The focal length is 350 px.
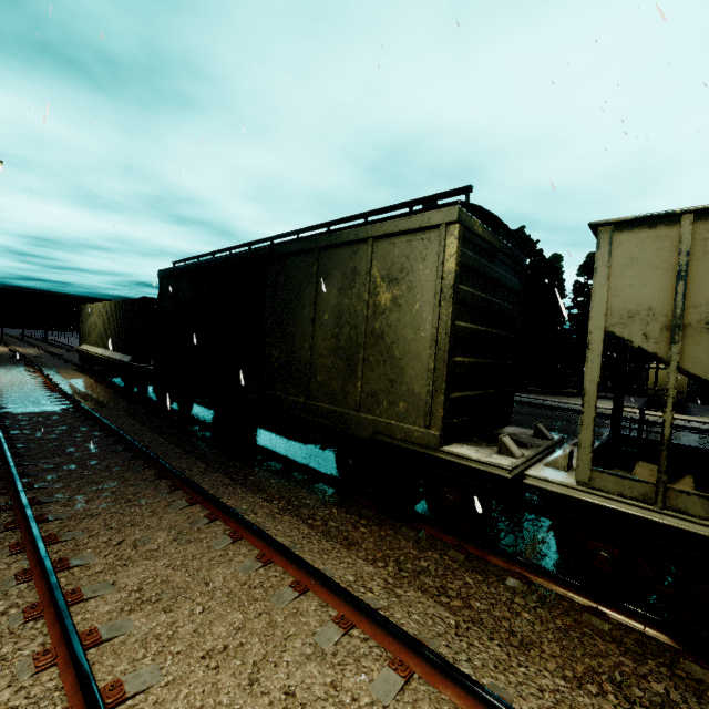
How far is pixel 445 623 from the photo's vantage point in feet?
12.4

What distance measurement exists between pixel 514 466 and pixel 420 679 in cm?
244

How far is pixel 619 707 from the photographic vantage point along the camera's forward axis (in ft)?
9.84

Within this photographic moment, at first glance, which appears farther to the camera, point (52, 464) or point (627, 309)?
point (52, 464)

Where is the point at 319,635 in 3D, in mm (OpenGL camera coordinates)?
(-334, -2684, -3389)

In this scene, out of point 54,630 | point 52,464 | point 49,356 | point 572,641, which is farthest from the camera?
point 49,356

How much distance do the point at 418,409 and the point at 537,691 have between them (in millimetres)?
3084

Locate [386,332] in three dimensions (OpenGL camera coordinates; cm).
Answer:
(50, 35, -567)

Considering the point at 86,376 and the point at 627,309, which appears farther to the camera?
the point at 86,376

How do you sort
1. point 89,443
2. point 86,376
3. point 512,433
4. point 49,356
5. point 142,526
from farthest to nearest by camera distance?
point 49,356
point 86,376
point 89,443
point 512,433
point 142,526

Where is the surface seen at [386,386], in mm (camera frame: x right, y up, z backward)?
(501, -501, -5629)

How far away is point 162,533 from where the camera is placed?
4930 millimetres

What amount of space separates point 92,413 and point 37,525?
7146 mm

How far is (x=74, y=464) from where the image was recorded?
711 centimetres

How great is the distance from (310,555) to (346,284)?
4.25 meters

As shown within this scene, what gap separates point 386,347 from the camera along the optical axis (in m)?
5.66

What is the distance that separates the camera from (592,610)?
3938 millimetres

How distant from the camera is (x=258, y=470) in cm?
759

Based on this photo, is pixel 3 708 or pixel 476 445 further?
pixel 476 445

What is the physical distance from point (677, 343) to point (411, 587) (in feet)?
12.8

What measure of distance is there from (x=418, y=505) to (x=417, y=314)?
360 centimetres

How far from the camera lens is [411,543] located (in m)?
5.13

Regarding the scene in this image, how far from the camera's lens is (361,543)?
5.18m
